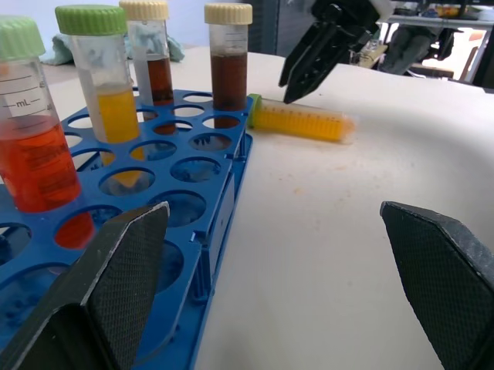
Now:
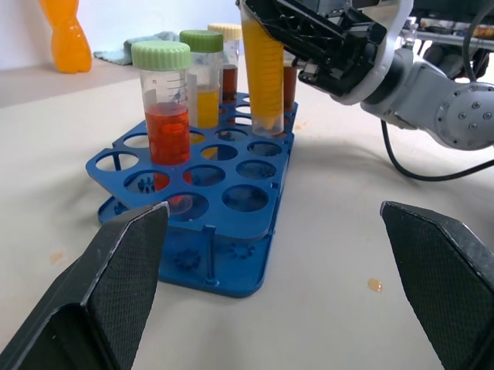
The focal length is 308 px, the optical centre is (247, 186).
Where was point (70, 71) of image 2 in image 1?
out of view
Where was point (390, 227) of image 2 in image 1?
on the gripper
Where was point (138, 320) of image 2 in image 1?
on the gripper
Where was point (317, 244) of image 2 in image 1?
[279, 305]
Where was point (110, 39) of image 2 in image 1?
hidden
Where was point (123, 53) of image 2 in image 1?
[53, 52]
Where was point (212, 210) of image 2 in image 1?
hidden
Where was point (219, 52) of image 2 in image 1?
[119, 34]
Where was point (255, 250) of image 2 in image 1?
[185, 330]
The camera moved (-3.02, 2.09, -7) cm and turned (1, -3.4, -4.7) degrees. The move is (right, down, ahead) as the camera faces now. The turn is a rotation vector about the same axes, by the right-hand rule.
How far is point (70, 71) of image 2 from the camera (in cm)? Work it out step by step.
Same point in image 1: out of view, so can't triangulate
Depth: about 54.8 cm
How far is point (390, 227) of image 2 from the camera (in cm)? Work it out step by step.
Same point in image 1: it moves with the camera, so can't triangulate
Depth: about 9.6 cm
